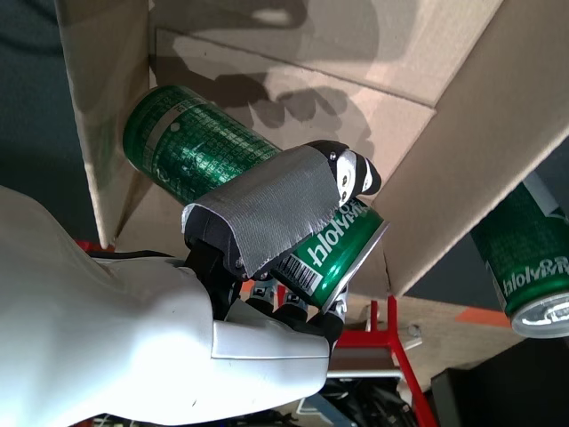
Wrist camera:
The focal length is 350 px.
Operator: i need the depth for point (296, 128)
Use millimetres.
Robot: approximately 247 mm
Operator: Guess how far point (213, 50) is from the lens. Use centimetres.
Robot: approximately 20.6 cm
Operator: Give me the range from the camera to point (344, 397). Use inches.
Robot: approximately 46.2 in
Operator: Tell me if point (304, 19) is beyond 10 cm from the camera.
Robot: yep
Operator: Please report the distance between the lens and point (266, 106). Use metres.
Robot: approximately 0.234 m
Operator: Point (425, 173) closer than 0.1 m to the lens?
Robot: nope
